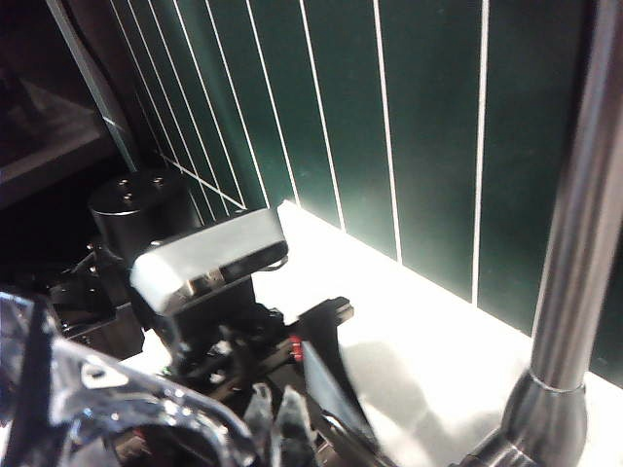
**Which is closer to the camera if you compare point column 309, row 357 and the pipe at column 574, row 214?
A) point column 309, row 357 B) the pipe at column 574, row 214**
B

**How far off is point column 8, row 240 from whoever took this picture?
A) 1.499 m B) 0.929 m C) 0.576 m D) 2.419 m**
B

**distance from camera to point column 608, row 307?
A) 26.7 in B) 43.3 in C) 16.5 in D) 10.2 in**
D

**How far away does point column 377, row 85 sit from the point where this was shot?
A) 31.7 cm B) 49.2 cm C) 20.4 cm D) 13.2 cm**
A

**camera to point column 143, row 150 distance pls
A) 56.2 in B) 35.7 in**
B

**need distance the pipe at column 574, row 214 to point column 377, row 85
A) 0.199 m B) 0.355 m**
A

